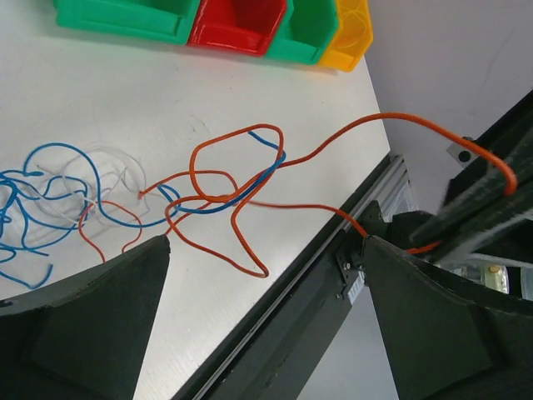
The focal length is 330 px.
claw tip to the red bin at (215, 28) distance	11.5 inches
